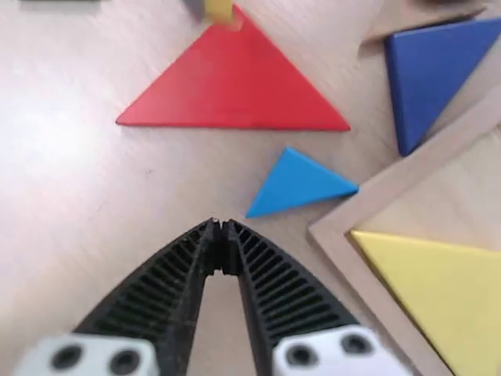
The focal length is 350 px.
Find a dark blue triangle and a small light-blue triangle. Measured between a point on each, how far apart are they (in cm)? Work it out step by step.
Dark blue triangle: pixel (438, 70), depth ≈ 14.2 cm
Small light-blue triangle: pixel (301, 184), depth ≈ 14.8 cm
Gap in the image plane ≈ 7.0 cm
Depth gap = 14.8 − 14.2 = 0.6 cm
Straight-line distance = √(gap in the image plane² + depth gap²) = √(7.0² + 0.6²) = 7.0 cm
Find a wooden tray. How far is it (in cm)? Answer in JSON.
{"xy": [351, 225], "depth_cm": 14.9}
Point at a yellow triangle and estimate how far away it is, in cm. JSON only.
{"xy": [438, 291], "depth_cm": 14.3}
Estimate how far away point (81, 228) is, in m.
0.159
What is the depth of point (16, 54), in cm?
15.6
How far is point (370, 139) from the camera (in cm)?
15.1
